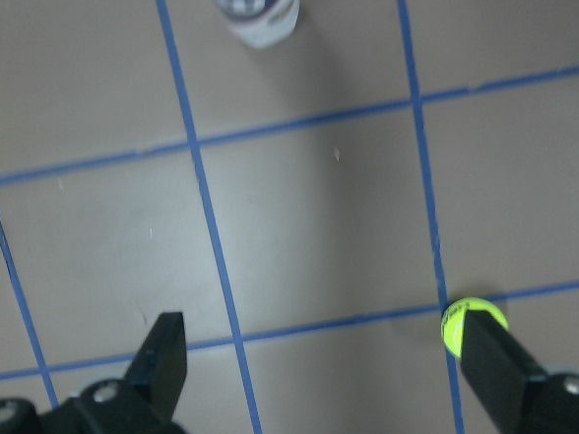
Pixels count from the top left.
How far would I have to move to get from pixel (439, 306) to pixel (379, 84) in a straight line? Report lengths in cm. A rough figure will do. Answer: 26 centimetres
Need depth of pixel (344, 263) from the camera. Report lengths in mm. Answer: 521 millimetres
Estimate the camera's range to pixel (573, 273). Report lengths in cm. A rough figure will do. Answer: 52 centimetres
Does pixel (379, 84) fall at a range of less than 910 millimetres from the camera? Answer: yes
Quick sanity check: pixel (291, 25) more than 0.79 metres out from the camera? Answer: no
